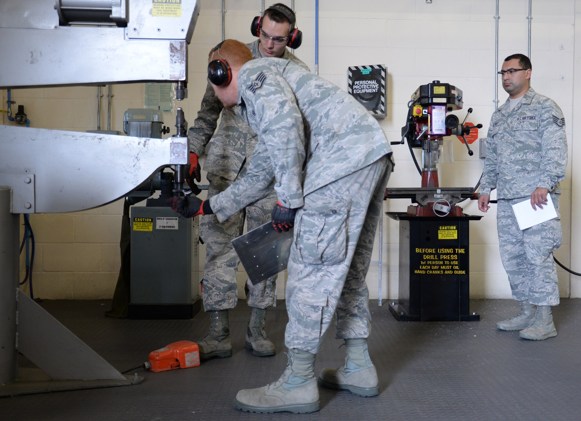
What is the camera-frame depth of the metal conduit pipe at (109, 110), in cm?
359.0
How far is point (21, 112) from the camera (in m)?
3.53
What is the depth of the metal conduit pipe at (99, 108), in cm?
358.0
